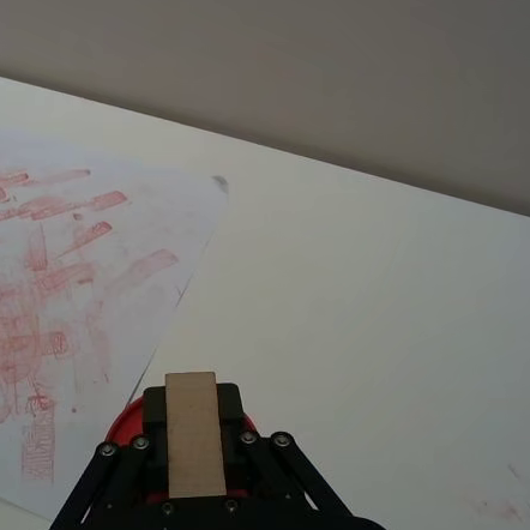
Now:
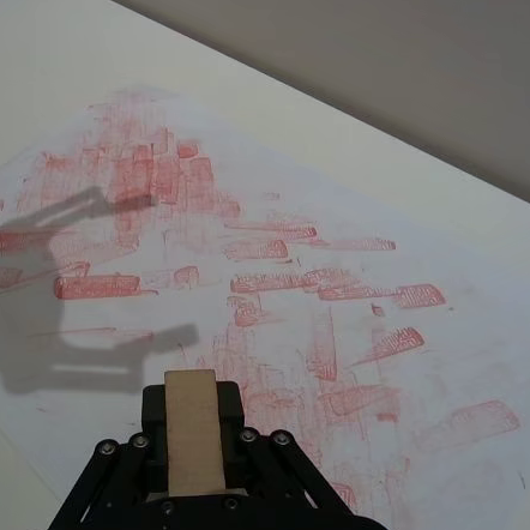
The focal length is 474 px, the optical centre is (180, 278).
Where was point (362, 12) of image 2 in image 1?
[36, 15]
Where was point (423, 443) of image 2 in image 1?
[114, 290]
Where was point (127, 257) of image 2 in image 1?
out of view
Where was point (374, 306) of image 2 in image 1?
[75, 214]
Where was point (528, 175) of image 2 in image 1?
[183, 115]
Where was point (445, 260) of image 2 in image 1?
[122, 174]
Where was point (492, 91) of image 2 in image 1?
[138, 58]
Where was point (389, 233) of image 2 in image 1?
[80, 165]
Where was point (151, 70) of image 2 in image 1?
out of view
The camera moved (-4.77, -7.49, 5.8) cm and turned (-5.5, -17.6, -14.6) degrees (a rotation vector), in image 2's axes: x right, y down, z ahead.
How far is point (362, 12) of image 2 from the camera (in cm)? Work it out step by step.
Match in image 1: (36, 15)
Lens distortion: small
Without the rotation = (36, 15) rotated by (5.5, 17.6, 14.6) degrees = (259, -51)
Shift in x = 259 - 362 = -103 px
Pixels from centre = 259 - 180 = 79 px
Depth = (focal length · move right - pixels from centre · move ahead) / shift = (474 · (-4.77) - 79 · 5.8) / (-103) = (-2260.98 - 458.2) / (-103) = -2719.18 / (-103) = 26.4 cm
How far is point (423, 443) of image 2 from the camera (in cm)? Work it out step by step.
Match in image 1: (114, 290)
Lens distortion: small
Without the rotation = (114, 290) rotated by (5.5, 17.6, 14.6) degrees = (264, 246)
Shift in y = 246 - 443 = -197 px
Pixels from centre = 246 - 278 = -32 px
Depth = (focal length · move down - pixels from centre · move ahead) / shift = (474 · (-7.49) - (-32) · 5.8) / (-197) = (-3550.26 - (-185.6)) / (-197) = -3364.66 / (-197) = 17.1 cm
